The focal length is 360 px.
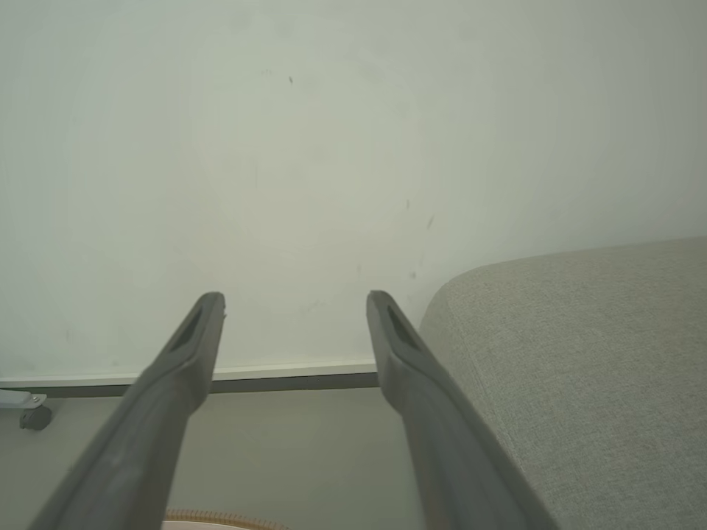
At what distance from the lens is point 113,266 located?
66.4cm

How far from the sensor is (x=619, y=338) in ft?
1.007

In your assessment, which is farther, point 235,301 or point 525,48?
point 235,301

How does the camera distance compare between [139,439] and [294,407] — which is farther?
[294,407]

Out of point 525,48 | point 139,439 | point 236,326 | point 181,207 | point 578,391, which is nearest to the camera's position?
point 139,439

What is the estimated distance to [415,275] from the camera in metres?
0.644

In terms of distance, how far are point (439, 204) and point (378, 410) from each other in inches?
16.04

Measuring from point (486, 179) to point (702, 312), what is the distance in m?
0.320

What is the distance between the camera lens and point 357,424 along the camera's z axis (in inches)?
26.97

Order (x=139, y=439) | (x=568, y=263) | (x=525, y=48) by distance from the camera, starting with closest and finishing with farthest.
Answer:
(x=139, y=439)
(x=568, y=263)
(x=525, y=48)

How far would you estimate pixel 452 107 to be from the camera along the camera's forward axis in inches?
21.03

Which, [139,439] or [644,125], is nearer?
[139,439]

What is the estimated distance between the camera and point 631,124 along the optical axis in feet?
1.746

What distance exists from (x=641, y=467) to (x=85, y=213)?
0.807m

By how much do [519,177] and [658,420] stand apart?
0.405 metres

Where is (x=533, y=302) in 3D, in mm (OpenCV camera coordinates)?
(177, 38, 378)

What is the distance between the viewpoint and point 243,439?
0.677 m

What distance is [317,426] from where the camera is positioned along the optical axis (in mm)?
688

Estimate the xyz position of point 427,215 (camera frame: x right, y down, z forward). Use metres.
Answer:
(0.116, -0.078, 0.599)

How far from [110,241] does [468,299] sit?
0.636m

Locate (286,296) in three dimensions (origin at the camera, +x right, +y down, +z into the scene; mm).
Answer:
(-128, 59, 675)

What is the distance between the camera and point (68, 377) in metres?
0.799

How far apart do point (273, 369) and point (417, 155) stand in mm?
496
